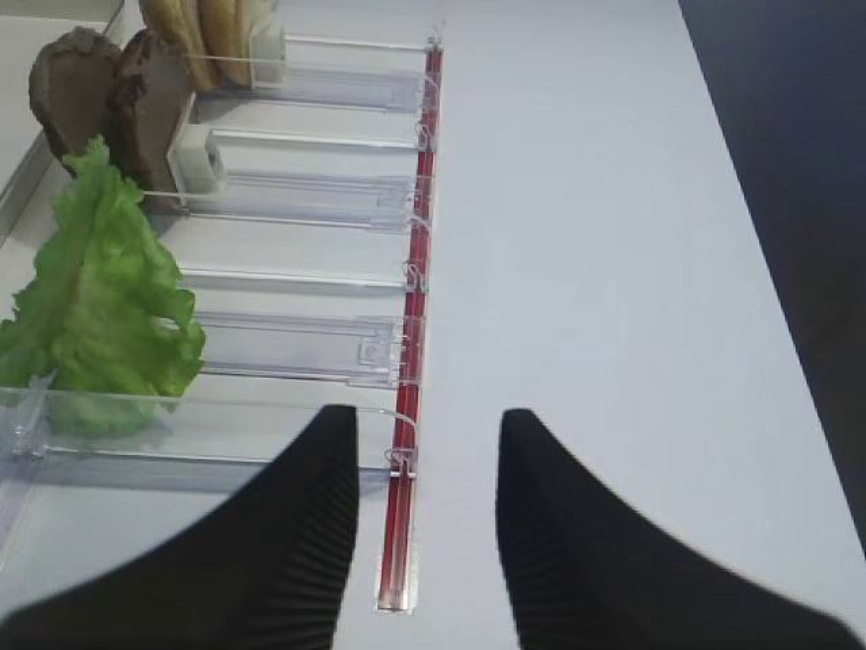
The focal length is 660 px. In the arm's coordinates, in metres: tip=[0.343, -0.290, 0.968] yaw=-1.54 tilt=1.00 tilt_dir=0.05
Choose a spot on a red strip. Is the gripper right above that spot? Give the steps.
Red strip: at (409, 352)
Going straight down, the gripper lands at: (449, 624)
Offset right in the image ~ -0.019 m
Offset up in the image ~ 0.127 m
Image right, in the arm's axes = (cos(yaw), sin(yaw)) = (cos(-1.54), sin(-1.54)) = (0.031, -1.000)
Image up, in the arm's axes = (-sin(yaw), cos(yaw)) = (1.000, 0.031)
Move = offset right * image right + offset up * image up = -0.019 * (0.031, -1.000) + 0.127 * (1.000, 0.031) = (0.126, 0.023) m
Target = tip + move = (0.343, -0.290) + (0.126, 0.023) = (0.469, -0.267) m
Length of the move = sqrt(0.126**2 + 0.023**2) = 0.128 m
Lined up (within 0.02 m)? 0.128 >= 0.02, so no
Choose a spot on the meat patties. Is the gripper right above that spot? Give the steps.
Meat patties: at (115, 95)
Going straight down, the gripper lands at: (449, 624)
Offset right in the image ~ -0.153 m
Offset up in the image ~ 0.215 m
Image right, in the arm's axes = (cos(yaw), sin(yaw)) = (cos(-1.54), sin(-1.54)) = (0.031, -1.000)
Image up, in the arm's axes = (-sin(yaw), cos(yaw)) = (1.000, 0.031)
Move = offset right * image right + offset up * image up = -0.153 * (0.031, -1.000) + 0.215 * (1.000, 0.031) = (0.210, 0.160) m
Target = tip + move = (0.343, -0.290) + (0.210, 0.160) = (0.553, -0.130) m
Length of the move = sqrt(0.210**2 + 0.160**2) = 0.264 m
Lined up (within 0.02 m)? 0.264 >= 0.02, so no
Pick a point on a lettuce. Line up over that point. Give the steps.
Lettuce: at (102, 312)
Going straight down, the gripper lands at: (449, 624)
Offset right in the image ~ -0.140 m
Offset up in the image ~ 0.106 m
Image right, in the arm's axes = (cos(yaw), sin(yaw)) = (cos(-1.54), sin(-1.54)) = (0.031, -1.000)
Image up, in the arm's axes = (-sin(yaw), cos(yaw)) = (1.000, 0.031)
Move = offset right * image right + offset up * image up = -0.140 * (0.031, -1.000) + 0.106 * (1.000, 0.031) = (0.102, 0.143) m
Target = tip + move = (0.343, -0.290) + (0.102, 0.143) = (0.445, -0.147) m
Length of the move = sqrt(0.102**2 + 0.143**2) = 0.176 m
Lined up already (within 0.02 m)? 0.176 >= 0.02, so no
